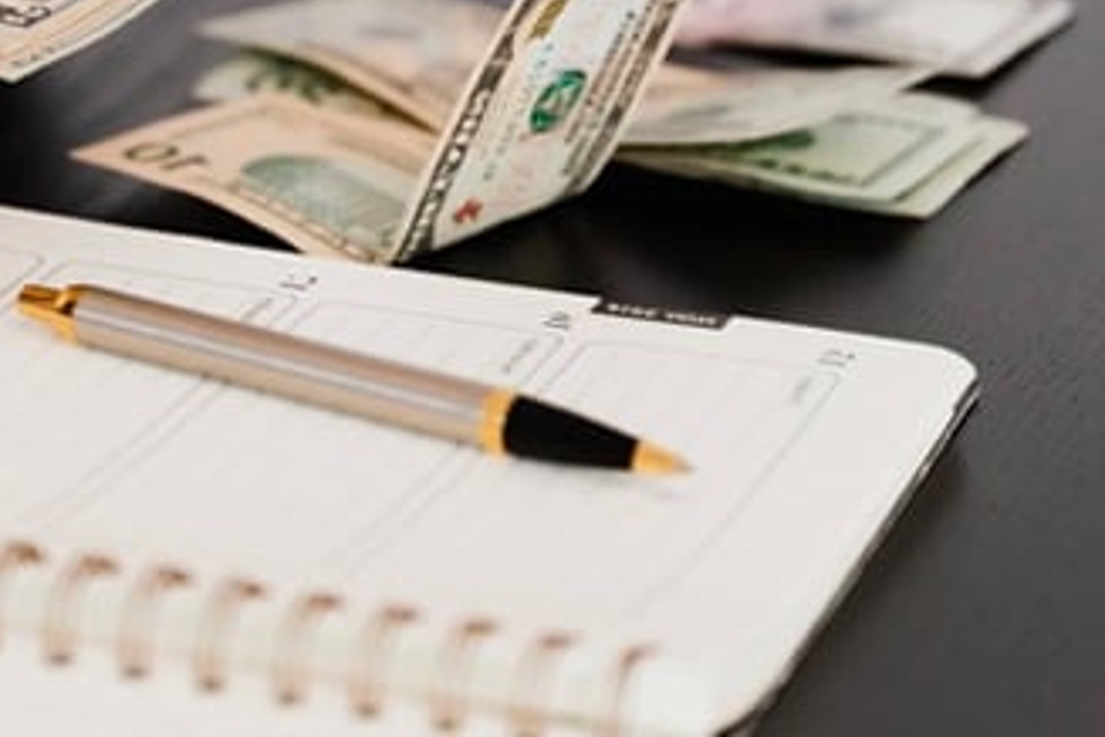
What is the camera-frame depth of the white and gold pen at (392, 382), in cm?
71.4
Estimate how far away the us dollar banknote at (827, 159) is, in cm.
82.6
